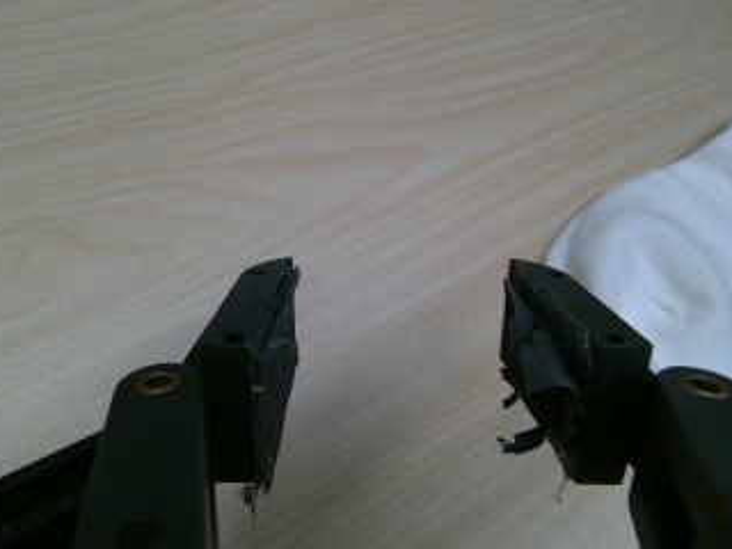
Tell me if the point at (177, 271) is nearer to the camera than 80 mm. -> No
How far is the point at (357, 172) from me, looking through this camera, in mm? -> About 171 mm.
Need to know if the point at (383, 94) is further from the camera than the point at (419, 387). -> Yes
